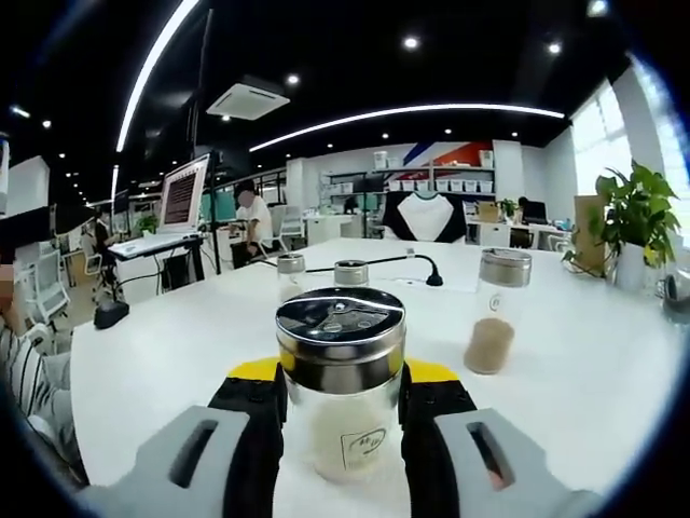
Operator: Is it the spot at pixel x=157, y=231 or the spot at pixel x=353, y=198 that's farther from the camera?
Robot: The spot at pixel x=353, y=198 is further.
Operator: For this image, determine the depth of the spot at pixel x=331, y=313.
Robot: Approximately 0.088 metres.
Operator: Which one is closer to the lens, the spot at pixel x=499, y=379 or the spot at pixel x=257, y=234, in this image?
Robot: Looks like the spot at pixel x=499, y=379.
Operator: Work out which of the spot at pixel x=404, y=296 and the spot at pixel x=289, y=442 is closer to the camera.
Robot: The spot at pixel x=289, y=442 is in front.
